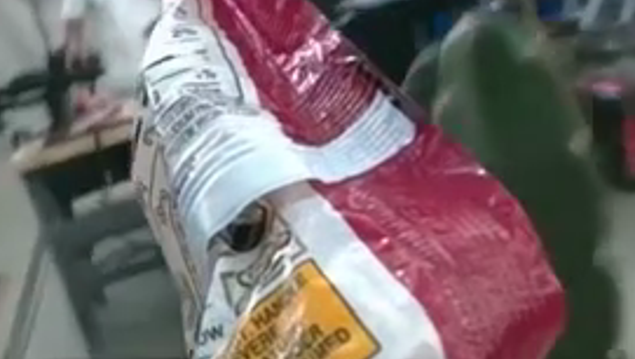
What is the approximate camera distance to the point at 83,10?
2908 mm

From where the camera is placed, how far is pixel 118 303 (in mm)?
3321

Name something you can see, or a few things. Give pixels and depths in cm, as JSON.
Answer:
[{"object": "red packet", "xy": [347, 315], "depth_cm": 7.5}]

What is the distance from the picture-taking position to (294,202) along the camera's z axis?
84mm

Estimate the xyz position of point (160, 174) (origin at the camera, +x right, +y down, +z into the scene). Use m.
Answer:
(-0.021, -0.001, 0.099)

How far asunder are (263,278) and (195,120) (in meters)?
0.025

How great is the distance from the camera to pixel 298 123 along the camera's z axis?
0.310 feet

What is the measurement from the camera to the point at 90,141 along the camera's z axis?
2710mm

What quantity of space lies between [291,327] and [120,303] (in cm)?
340.1

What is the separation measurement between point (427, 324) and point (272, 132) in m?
0.030

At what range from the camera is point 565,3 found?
441.6 centimetres

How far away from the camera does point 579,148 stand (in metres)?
0.242

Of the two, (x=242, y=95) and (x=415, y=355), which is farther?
(x=242, y=95)

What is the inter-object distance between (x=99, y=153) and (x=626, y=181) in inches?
83.79

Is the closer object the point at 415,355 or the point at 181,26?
the point at 415,355

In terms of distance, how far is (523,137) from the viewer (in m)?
0.239

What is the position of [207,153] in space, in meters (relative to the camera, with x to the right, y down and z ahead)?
(-0.014, -0.003, 0.092)
